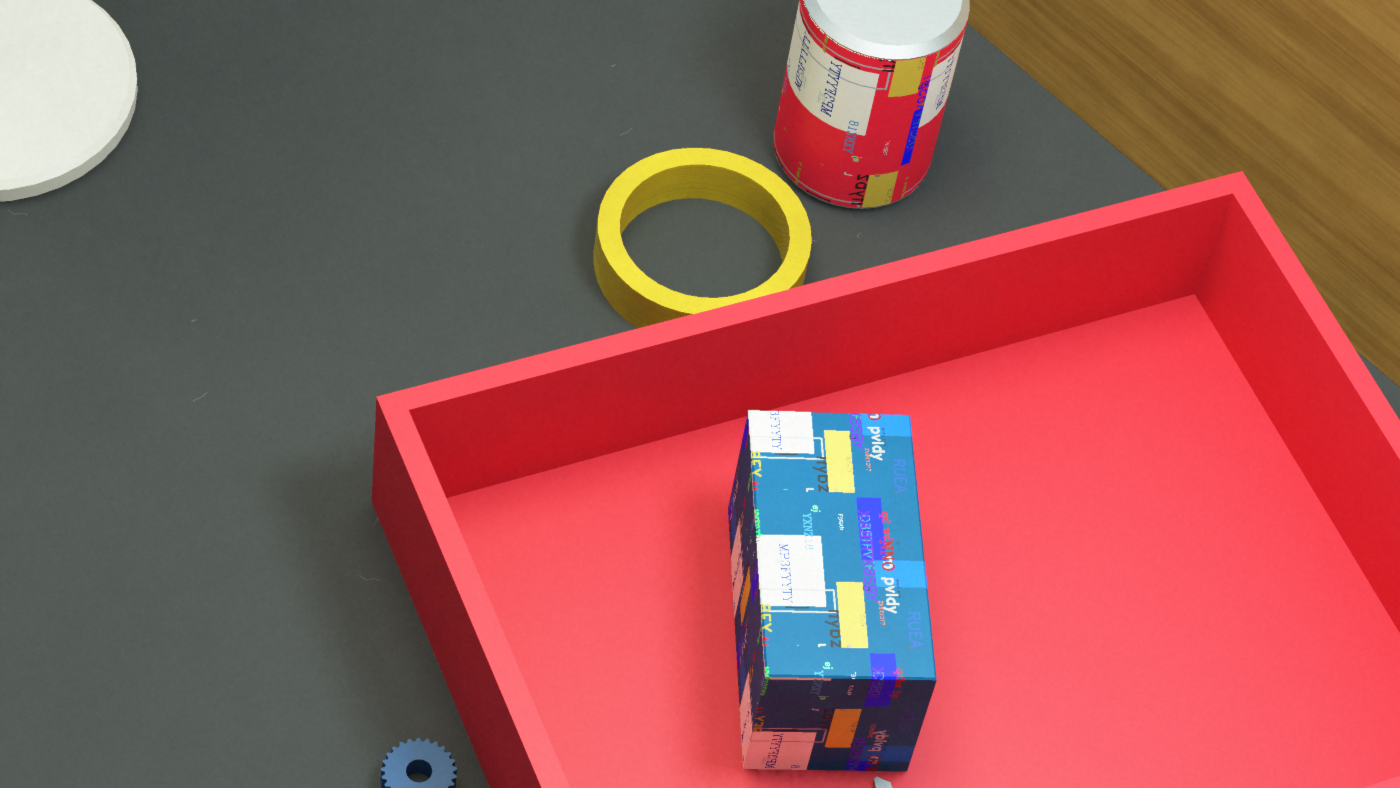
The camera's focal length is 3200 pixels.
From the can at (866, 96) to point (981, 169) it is 0.1 m.
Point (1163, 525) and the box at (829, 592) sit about 0.2 m from each other.
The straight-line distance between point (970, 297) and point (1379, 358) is 0.6 m.
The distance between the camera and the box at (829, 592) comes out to 1.3 m.
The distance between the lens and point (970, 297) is 1.4 m.
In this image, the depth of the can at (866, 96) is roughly 1.4 m.
